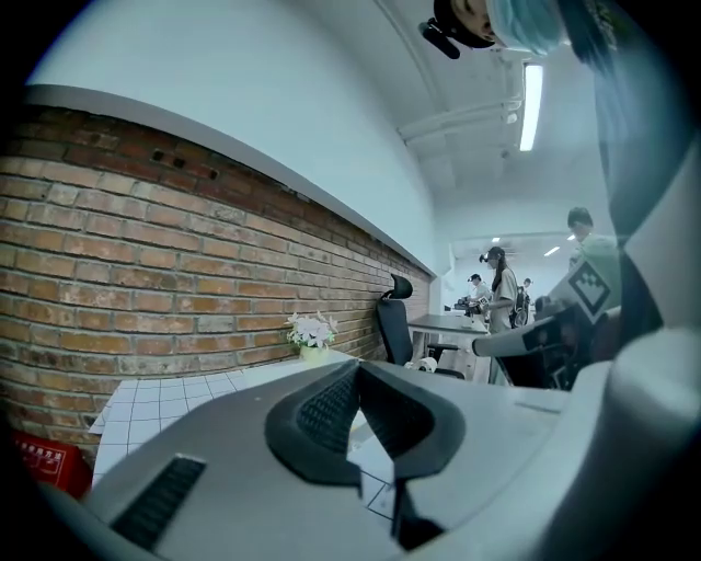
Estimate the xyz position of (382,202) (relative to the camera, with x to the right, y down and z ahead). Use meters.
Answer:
(0.205, -0.511, 1.018)

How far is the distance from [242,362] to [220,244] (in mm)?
397

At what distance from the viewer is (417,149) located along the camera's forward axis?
191.1cm

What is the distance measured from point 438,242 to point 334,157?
2.609 metres

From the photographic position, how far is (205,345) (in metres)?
0.386

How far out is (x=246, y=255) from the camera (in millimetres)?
508

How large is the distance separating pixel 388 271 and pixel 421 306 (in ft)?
3.941

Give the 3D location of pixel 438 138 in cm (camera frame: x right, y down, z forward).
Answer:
(115.7, -188.3, 165.2)

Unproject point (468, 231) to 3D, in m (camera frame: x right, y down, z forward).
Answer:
(1.973, -0.817, 2.410)

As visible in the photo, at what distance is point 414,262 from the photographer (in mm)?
1798

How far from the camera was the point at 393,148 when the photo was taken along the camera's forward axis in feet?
4.192

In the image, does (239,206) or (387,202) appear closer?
(239,206)

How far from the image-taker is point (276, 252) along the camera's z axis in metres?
0.599

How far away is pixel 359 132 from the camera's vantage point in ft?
2.704

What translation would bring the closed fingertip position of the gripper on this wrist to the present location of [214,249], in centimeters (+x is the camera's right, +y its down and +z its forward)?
(-43.1, -14.8, 31.1)

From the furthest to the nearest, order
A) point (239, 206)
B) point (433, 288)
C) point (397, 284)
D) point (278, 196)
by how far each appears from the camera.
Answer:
point (433, 288)
point (397, 284)
point (278, 196)
point (239, 206)

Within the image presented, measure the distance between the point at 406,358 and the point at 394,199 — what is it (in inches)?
47.72

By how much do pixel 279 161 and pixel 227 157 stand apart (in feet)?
0.673

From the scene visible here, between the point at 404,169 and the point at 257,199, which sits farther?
the point at 404,169

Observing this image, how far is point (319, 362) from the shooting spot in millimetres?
565

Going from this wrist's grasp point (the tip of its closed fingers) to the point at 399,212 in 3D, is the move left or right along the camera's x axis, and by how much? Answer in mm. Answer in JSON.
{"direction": "right", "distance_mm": 377}

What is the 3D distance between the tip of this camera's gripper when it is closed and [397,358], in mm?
1032

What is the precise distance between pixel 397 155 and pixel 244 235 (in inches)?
60.77

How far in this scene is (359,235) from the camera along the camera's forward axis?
104.0cm

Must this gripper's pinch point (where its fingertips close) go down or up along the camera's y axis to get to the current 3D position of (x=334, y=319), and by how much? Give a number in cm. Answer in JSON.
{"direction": "down", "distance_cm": 15.3}

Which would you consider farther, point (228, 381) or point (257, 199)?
point (257, 199)

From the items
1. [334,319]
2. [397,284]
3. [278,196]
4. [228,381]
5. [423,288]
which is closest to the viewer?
[228,381]
